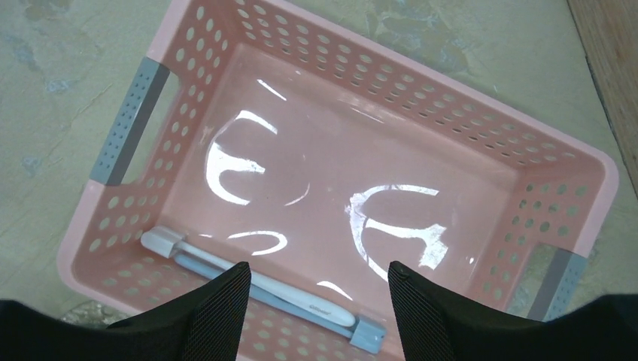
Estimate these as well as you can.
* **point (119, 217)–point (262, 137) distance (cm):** 12.1
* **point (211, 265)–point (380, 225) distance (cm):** 14.5
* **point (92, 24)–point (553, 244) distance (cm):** 39.5
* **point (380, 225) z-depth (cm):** 28.0
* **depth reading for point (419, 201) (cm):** 28.1
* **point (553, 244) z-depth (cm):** 21.9
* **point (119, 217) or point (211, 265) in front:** point (119, 217)
